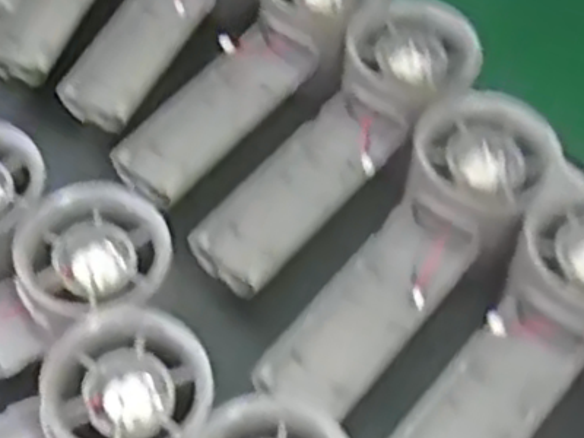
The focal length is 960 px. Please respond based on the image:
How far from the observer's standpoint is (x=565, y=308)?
14.56 inches

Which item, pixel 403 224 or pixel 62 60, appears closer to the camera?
pixel 403 224

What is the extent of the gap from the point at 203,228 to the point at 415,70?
0.399 feet

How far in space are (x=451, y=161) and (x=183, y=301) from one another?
124 millimetres

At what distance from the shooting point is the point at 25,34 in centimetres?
45.6

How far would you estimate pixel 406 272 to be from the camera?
39.0cm

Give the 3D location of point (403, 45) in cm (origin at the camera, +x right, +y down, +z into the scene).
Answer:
(5.0, -7.8, 43.8)

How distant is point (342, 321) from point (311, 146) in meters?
0.09

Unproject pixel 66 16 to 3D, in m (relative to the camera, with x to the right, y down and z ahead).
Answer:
(-0.111, -0.100, 0.466)

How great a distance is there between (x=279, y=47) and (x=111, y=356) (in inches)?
7.20

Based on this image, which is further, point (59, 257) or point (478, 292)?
point (478, 292)

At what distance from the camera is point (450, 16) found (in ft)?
1.43

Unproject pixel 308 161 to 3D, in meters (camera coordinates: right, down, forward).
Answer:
(0.007, -0.025, 0.418)

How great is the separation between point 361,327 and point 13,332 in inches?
5.27

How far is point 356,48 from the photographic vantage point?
43.2 cm

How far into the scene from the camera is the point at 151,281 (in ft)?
1.15

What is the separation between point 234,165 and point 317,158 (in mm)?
40

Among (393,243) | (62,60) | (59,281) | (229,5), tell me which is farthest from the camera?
(229,5)

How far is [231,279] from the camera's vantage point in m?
0.39

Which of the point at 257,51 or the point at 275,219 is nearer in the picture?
the point at 275,219

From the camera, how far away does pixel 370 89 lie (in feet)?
1.41

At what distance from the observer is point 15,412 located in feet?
1.10

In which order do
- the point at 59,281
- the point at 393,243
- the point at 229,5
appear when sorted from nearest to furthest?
the point at 59,281 < the point at 393,243 < the point at 229,5
